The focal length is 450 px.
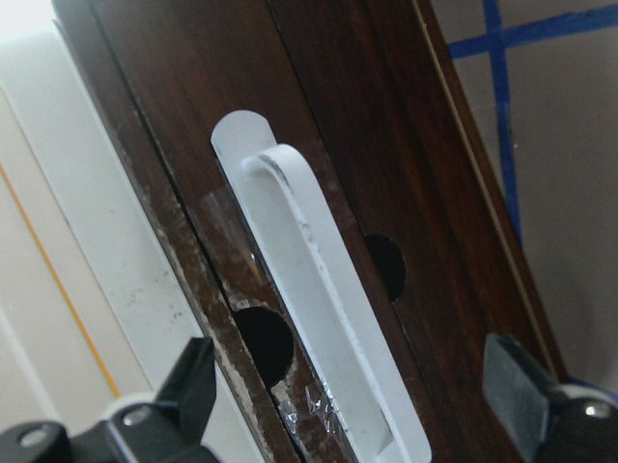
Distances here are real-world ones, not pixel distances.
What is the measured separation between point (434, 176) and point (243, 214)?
0.402ft

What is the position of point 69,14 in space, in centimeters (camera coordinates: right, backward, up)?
(-9.6, -17.4, 8.3)

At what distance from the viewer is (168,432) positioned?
0.298 ft

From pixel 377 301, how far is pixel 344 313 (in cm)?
5.6

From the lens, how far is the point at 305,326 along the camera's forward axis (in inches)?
8.07

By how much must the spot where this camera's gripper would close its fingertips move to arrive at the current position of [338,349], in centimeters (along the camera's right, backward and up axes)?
(-0.1, -5.1, -1.7)

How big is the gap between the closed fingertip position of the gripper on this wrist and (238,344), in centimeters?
5.8

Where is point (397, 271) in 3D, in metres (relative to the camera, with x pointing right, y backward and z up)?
(0.044, -0.245, -0.023)

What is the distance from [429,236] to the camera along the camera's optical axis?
25.9 cm

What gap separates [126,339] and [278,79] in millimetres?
135

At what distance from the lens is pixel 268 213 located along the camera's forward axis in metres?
0.199

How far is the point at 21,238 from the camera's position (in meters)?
0.165

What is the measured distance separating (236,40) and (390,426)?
0.185m

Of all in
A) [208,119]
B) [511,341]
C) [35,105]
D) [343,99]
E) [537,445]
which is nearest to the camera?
[537,445]

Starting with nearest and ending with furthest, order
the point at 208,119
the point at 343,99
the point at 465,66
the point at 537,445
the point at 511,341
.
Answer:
1. the point at 537,445
2. the point at 511,341
3. the point at 208,119
4. the point at 343,99
5. the point at 465,66

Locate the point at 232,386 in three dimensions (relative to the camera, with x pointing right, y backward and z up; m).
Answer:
(-0.036, -0.194, -0.067)

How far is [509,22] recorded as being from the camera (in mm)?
246

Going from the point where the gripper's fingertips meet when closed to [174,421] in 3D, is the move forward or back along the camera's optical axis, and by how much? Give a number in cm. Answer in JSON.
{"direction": "back", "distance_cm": 5.3}

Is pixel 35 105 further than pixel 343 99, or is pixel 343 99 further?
pixel 343 99

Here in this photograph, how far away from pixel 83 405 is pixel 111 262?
0.179 ft

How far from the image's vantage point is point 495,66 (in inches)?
10.29

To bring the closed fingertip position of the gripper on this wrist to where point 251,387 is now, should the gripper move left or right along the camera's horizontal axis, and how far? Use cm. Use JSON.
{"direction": "left", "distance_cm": 4.0}

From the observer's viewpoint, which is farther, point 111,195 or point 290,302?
point 290,302

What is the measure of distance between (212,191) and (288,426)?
0.363 ft

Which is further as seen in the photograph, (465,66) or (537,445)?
(465,66)

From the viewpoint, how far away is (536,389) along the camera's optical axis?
110 mm

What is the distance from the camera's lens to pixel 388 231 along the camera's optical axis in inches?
9.64
